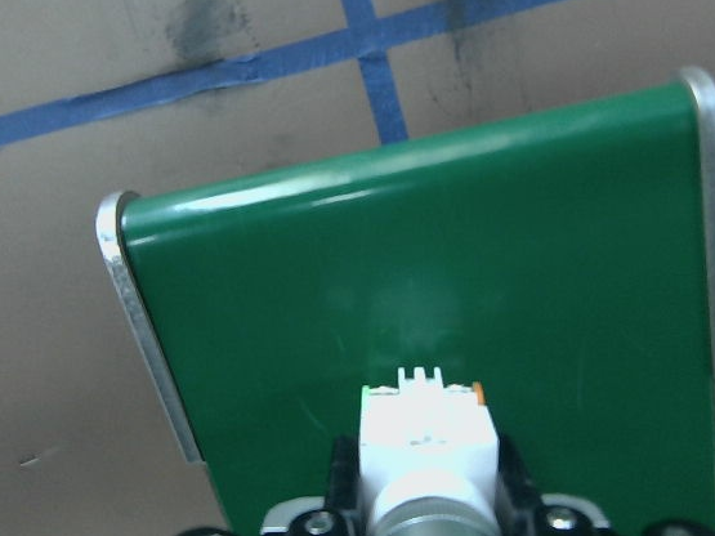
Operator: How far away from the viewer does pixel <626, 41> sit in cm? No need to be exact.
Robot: 20 centimeters
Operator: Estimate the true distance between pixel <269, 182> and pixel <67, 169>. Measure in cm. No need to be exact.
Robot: 11 centimeters
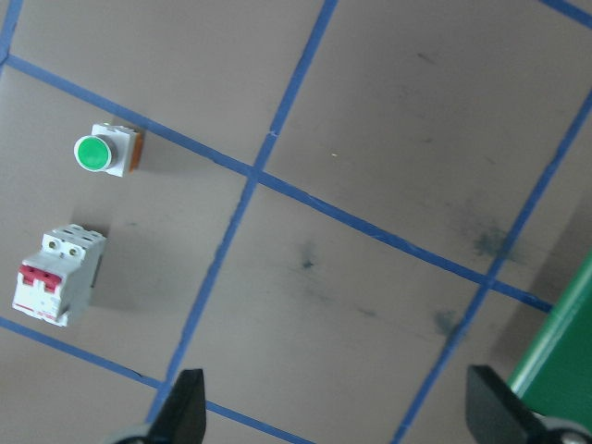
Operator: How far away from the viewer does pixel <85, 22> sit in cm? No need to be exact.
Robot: 36 centimeters
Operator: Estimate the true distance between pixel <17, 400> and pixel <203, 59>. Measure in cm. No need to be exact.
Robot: 39 centimeters
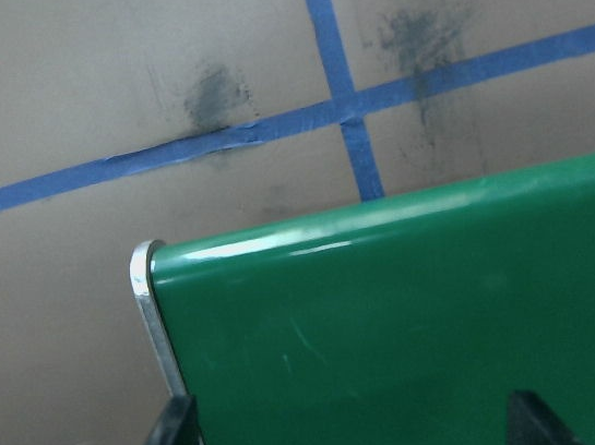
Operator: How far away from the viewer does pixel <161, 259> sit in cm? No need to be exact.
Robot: 17 centimeters
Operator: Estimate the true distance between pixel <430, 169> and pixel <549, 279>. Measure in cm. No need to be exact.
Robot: 8 centimeters
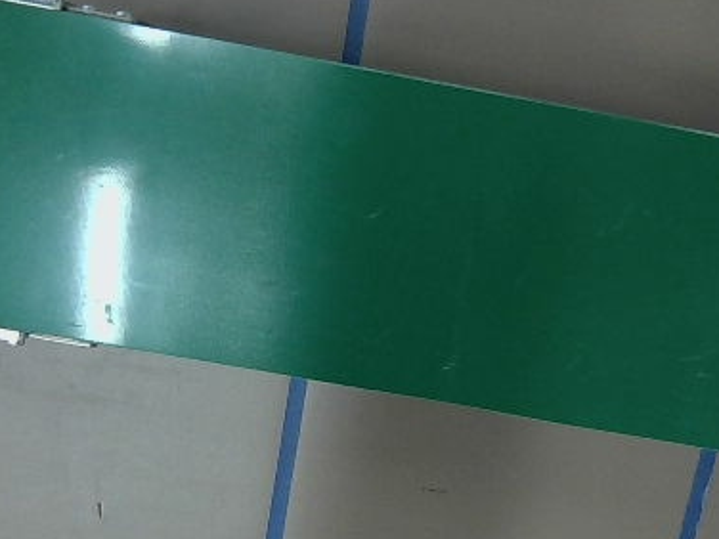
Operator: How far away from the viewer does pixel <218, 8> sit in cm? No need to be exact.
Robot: 47 centimeters
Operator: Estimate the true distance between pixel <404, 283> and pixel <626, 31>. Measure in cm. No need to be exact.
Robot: 19 centimeters
